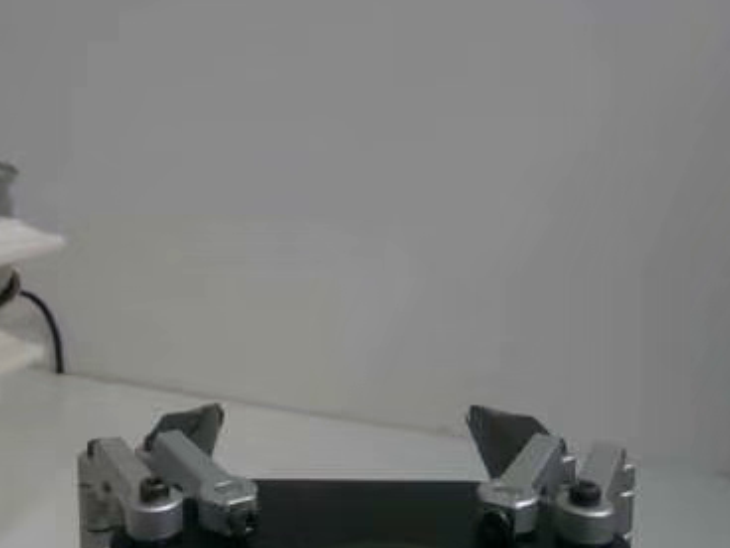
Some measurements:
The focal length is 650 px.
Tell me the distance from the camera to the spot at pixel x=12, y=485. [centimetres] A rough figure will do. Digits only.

44

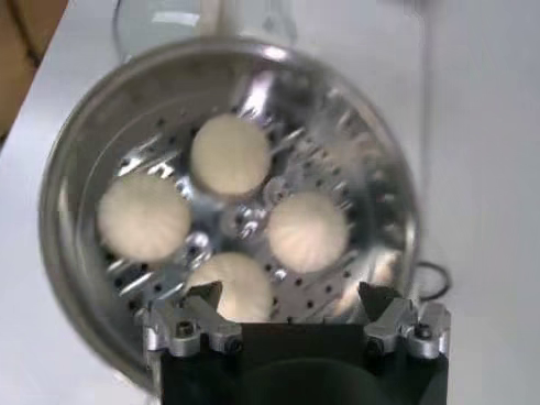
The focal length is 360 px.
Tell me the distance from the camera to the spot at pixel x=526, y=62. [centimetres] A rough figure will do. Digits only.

67

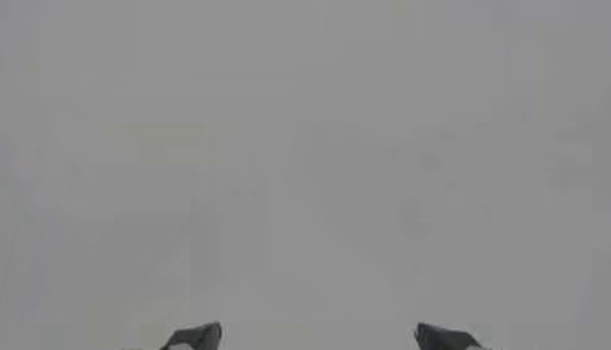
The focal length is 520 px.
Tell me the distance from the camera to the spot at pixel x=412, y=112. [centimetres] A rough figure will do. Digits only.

46

